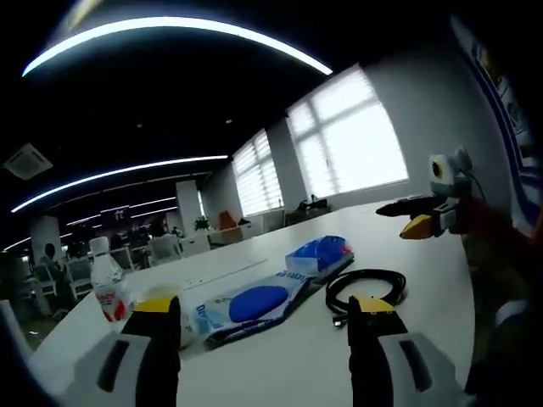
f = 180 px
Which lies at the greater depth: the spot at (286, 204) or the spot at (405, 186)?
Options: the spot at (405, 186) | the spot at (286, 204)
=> the spot at (286, 204)
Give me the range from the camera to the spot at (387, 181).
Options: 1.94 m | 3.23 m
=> 1.94 m
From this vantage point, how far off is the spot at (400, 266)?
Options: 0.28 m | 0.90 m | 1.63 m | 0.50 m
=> 0.28 m
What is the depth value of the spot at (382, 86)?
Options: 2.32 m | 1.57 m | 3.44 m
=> 1.57 m
